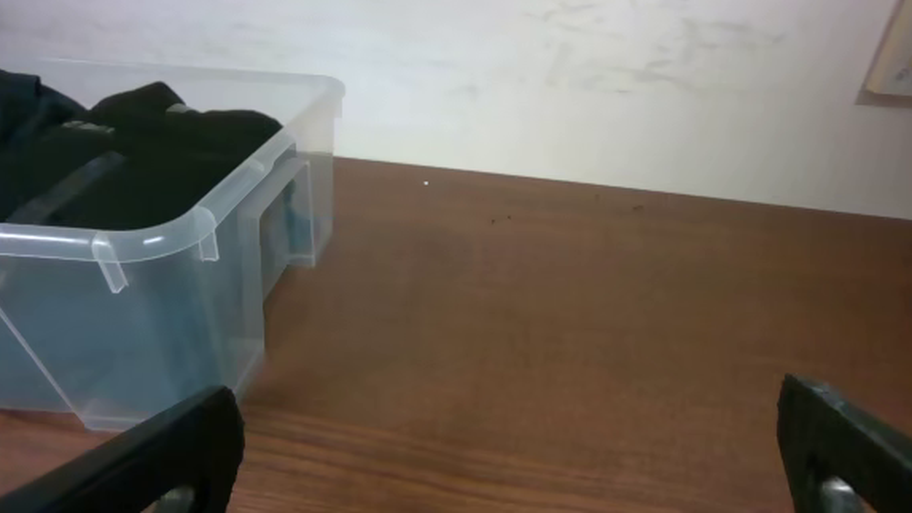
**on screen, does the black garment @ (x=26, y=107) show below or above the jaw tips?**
above

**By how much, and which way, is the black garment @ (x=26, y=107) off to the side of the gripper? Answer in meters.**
0.313 to the left

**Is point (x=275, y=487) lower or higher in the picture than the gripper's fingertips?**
lower

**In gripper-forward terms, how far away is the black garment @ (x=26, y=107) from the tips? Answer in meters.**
0.273

